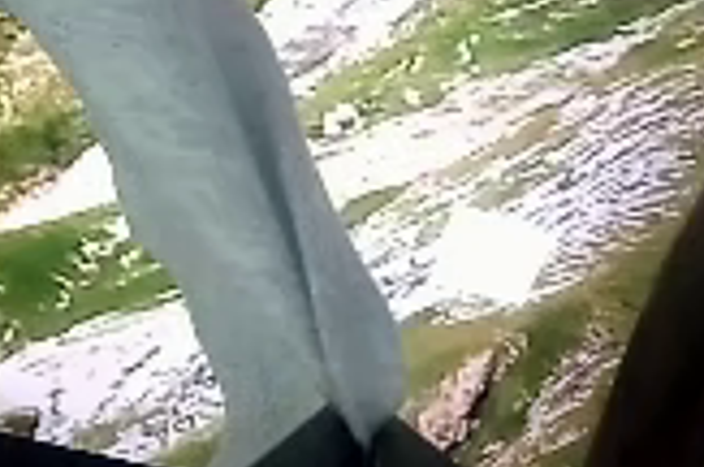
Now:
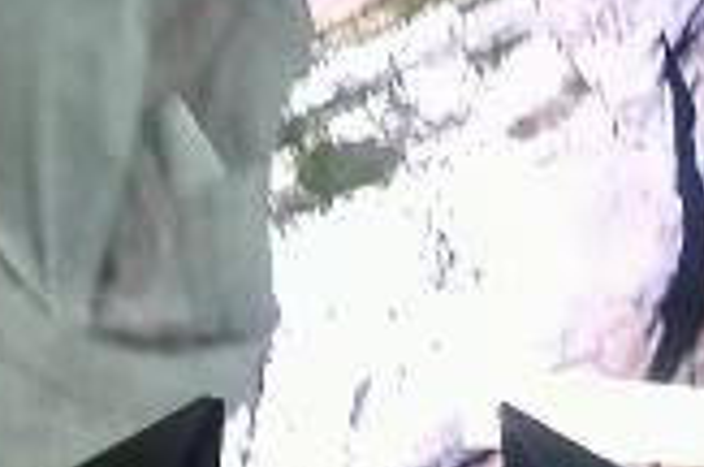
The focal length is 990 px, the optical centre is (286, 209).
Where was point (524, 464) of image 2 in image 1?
on the gripper
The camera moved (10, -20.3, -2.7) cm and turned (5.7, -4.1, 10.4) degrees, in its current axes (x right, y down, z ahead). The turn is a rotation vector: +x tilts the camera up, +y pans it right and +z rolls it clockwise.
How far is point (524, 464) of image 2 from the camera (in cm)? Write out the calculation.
In image 1: it moves with the camera, so can't triangulate
Estimated depth ≈ 14.1 cm
